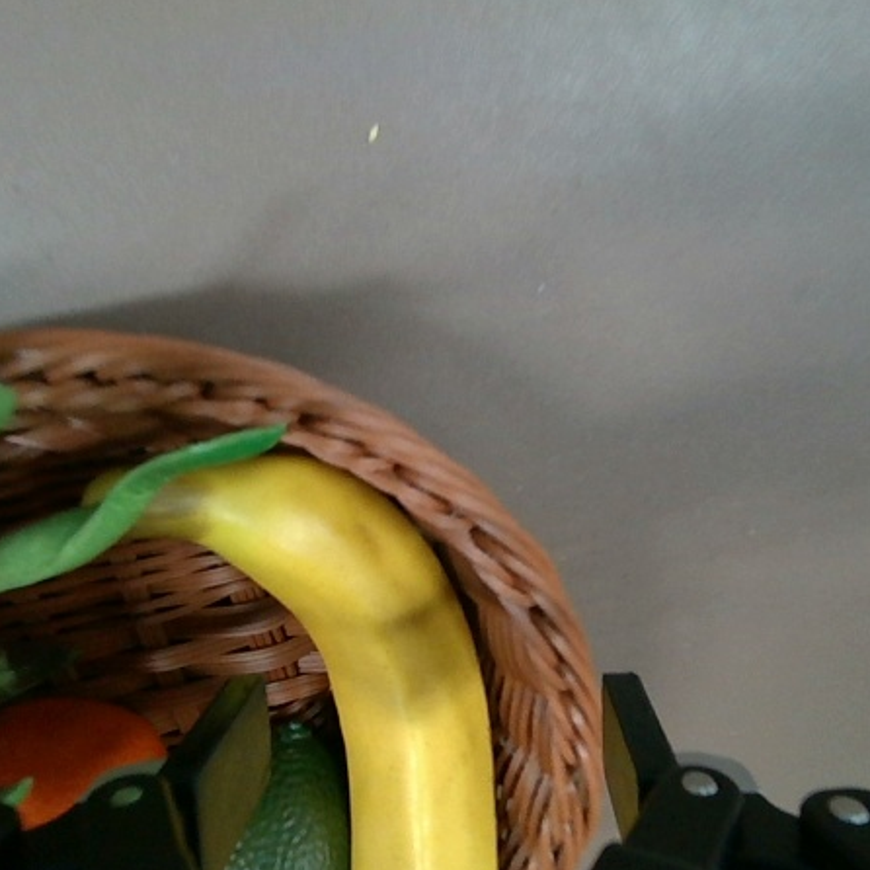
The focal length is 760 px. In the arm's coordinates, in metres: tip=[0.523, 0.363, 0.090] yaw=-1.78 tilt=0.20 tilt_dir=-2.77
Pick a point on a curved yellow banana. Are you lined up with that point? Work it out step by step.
Curved yellow banana: pixel (393, 675)
Going straight down, the gripper lands at: (426, 615)
Error right in the picture ≈ -0.010 m
Error up in the picture ≈ -0.014 m
Picture right, in the arm's axes = (cos(yaw), sin(yaw)) = (cos(-1.78), sin(-1.78)) = (-0.208, -0.978)
Picture up, in the arm's axes = (-sin(yaw), cos(yaw)) = (0.978, -0.208)
Move = error right * picture right + error up * picture up = -0.010 * (-0.208, -0.978) + (-0.014) * (0.978, -0.208) = (-0.012, 0.013) m
Goal = tip + move = (0.523, 0.363) + (-0.012, 0.013) = (0.511, 0.376) m
Length of the move = sqrt((-0.012)^2 + 0.013^2) = 0.018 m
Lined up (within 0.02 m)? 0.018 < 0.02, so yes
